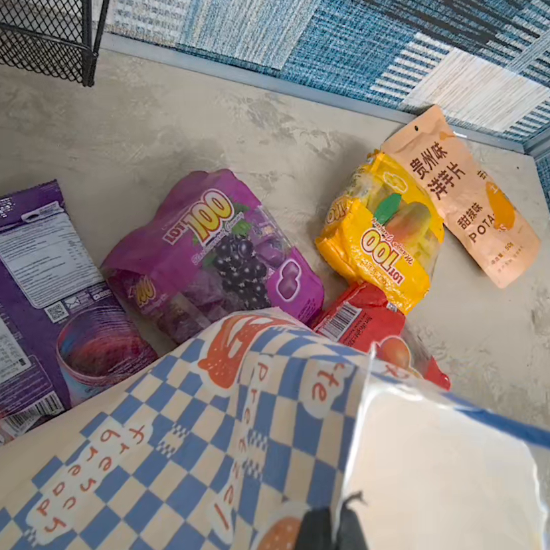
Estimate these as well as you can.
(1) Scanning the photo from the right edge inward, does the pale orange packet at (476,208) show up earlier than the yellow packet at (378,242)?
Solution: yes
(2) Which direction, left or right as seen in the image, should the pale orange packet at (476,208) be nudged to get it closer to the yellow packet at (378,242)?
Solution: left
